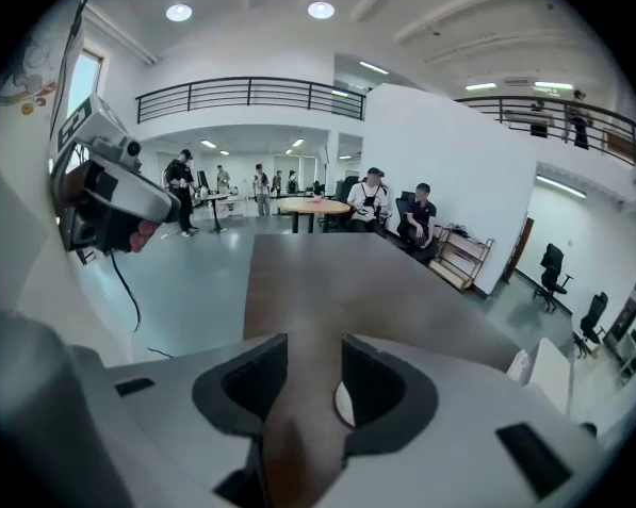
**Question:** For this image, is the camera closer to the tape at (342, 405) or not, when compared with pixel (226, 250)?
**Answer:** Yes

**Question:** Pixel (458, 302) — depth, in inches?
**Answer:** 19.7 in

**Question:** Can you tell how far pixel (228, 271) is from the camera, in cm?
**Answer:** 187.1 cm

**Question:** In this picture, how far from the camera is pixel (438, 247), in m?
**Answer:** 2.107 m

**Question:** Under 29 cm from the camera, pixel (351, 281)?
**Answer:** No

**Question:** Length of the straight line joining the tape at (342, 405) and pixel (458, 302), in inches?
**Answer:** 23.2 in

